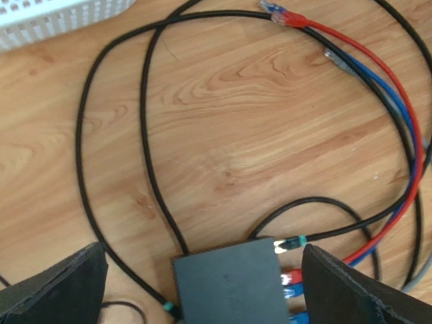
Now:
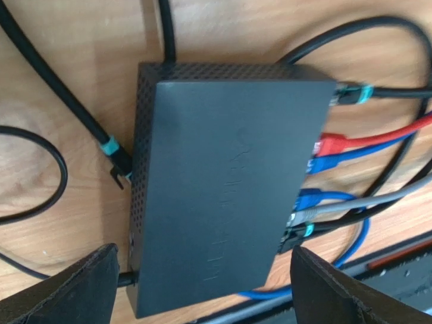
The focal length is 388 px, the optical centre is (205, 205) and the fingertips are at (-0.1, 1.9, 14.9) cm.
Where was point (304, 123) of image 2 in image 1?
[265, 263]
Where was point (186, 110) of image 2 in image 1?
[192, 270]
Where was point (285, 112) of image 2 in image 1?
[250, 260]
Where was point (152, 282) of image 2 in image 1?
out of view
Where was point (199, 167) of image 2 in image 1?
[210, 301]
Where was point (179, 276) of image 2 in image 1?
out of view
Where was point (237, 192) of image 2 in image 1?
[241, 314]
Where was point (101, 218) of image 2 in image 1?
out of view
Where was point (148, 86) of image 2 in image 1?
[173, 266]
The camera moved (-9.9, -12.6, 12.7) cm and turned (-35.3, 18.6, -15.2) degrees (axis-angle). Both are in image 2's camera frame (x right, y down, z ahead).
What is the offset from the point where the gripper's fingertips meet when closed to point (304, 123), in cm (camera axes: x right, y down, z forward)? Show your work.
Match in image 1: (265, 263)
Lens distortion: small
Without the rotation = (265, 263) rotated by (35.3, -18.6, 15.2) degrees = (151, 7)
Disparity in x = 151 - 304 = -153 px
Pixels from centre = 151 - 205 = -54 px
Depth = (focal length · move right - pixels from centre · move ahead) / disparity = (388 · (-9.9) - (-54) · 12.7) / (-153) = (-3841.2 - (-685.8)) / (-153) = -3155.4 / (-153) = 20.6 cm
Right of the camera = (x - centre x) · depth / focal length = (304 - 205) · 20.6 / 388 = 5.3 cm
Down from the camera = (y - centre y) · depth / focal length = (123 - 205) · 20.6 / 388 = -4.4 cm
Offset = (right, down, depth) - fingertips = (5.3, -4.4, 20.6) - (-0.1, 1.9, 14.9) = (5.4, -6.3, 5.7) cm
Between the fingers? no
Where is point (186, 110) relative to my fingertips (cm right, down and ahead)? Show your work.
Match in image 1: (192, 270)
Lens distortion: small
Without the rotation = (192, 270) rotated by (35.3, -18.6, 15.2) degrees = (65, -14)
Disparity in y = -14 - 110 = -124 px
Pixels from centre = -14 - 205 = -219 px
Depth = (focal length · move down - pixels from centre · move ahead) / disparity = (388 · (-12.6) - (-219) · 12.7) / (-124) = (-4888.8 - (-2781.3)) / (-124) = -2107.5 / (-124) = 17.0 cm
Right of the camera = (x - centre x) · depth / focal length = (186 - 205) · 17.0 / 388 = -0.8 cm
Down from the camera = (y - centre y) · depth / focal length = (110 - 205) · 17.0 / 388 = -4.2 cm
Offset = (right, down, depth) - fingertips = (-0.8, -4.2, 17.0) - (-0.1, 1.9, 14.9) = (-0.7, -6.1, 2.1) cm
Between the fingers? no
